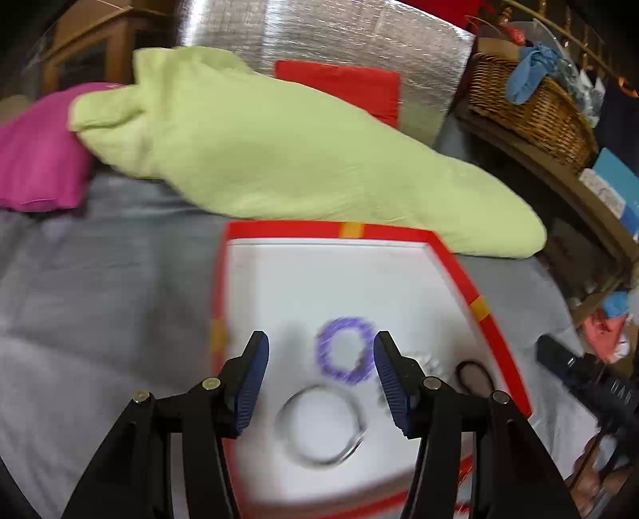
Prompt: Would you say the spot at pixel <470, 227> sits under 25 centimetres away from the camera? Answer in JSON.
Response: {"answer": false}

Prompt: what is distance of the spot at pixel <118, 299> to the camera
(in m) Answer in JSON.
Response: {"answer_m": 0.181}

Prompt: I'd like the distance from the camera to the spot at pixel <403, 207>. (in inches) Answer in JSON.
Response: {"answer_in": 11.9}

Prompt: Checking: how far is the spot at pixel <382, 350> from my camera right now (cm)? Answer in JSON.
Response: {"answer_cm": 10.5}

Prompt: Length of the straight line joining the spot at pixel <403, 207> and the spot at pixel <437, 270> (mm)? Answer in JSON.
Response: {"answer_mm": 94}

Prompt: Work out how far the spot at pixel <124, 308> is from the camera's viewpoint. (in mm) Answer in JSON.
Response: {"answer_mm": 177}

